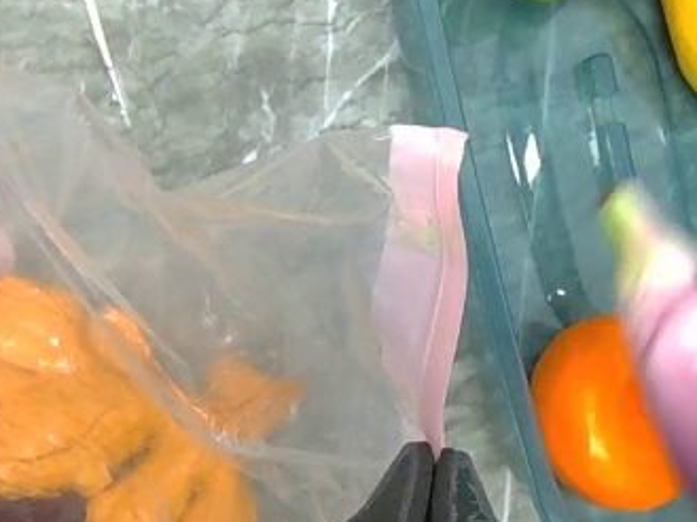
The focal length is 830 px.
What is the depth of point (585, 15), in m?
0.397
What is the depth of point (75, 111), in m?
0.294
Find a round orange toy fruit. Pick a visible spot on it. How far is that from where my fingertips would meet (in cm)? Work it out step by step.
Where the fingertips would meet: pixel (440, 467), depth ≈ 14.9 cm
Round orange toy fruit: pixel (606, 448), depth ≈ 33.9 cm
Ahead = object depth - fingertip depth = 33.9 - 14.9 = 19.0 cm
Right of the fingertips ≈ 6.0 cm
Down from the fingertips ≈ 1.5 cm
Distance = √(ahead² + right² + down²) = √(19.0² + 6.0² + 1.5²) = 20.0 cm
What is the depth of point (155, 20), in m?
0.306
